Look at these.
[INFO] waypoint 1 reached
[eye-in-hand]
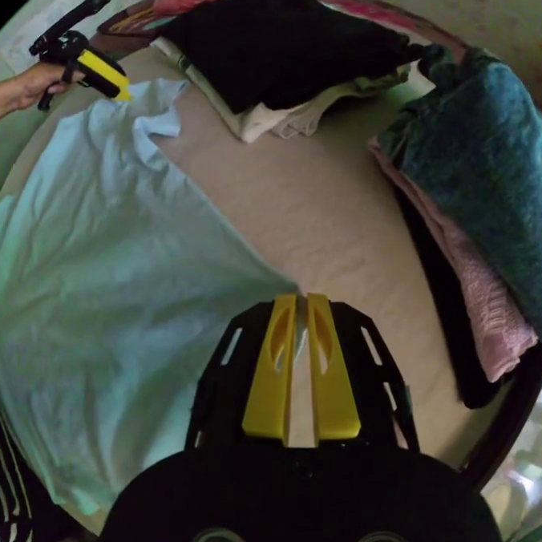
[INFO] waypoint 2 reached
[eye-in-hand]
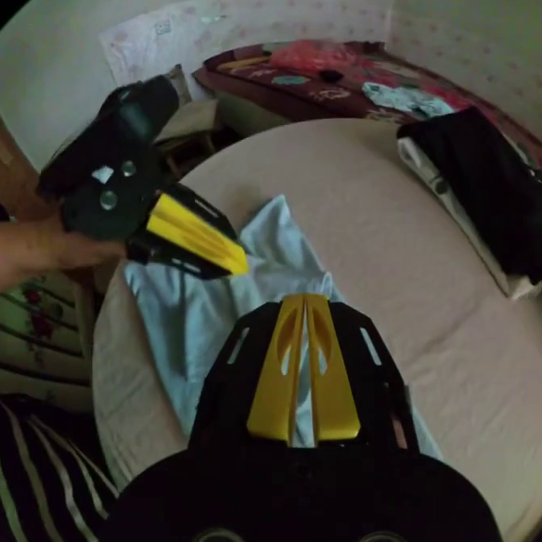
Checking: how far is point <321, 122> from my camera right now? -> 45.4 centimeters.
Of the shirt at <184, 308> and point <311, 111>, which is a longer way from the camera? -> Point <311, 111>.
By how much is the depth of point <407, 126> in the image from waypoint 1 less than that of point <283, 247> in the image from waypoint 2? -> 14.6 centimeters.
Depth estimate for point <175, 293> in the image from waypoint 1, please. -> 18.4 centimeters.
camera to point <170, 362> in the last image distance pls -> 22.5 centimeters.
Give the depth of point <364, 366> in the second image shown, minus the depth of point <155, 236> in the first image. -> -12.9 centimeters.
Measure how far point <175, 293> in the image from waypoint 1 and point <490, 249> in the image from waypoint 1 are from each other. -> 25.8 centimeters.
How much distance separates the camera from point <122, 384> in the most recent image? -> 22.6 centimeters.
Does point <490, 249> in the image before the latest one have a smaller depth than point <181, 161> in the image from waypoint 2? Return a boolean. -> True
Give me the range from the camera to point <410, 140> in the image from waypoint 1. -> 12.7 centimeters.
